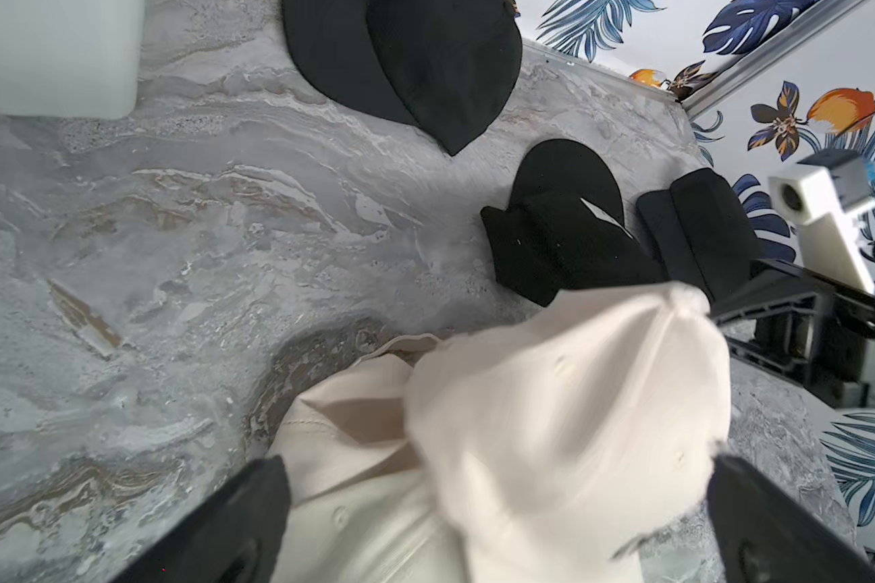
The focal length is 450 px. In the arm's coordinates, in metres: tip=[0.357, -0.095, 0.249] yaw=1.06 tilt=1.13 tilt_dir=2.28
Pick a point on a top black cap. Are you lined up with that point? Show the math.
Top black cap: at (410, 50)
Where the gripper would land if lowered straight down: (263, 510)
Offset right in the picture: about 0.029 m
Offset up in the picture: about 0.339 m
Picture right, in the arm's axes = (cos(yaw), sin(yaw)) = (cos(1.06), sin(1.06)) = (0.489, 0.872)
Picture up, in the arm's axes = (-sin(yaw), cos(yaw)) = (-0.872, 0.489)
Move = offset right * picture right + offset up * picture up = 0.029 * (0.489, 0.872) + 0.339 * (-0.872, 0.489) = (-0.281, 0.191) m
Goal = tip + move = (0.357, -0.095) + (-0.281, 0.191) = (0.076, 0.096) m
Length of the move = sqrt((-0.281)^2 + 0.191^2) = 0.340 m
Lined up (within 0.02 m)? 0.340 >= 0.02, so no
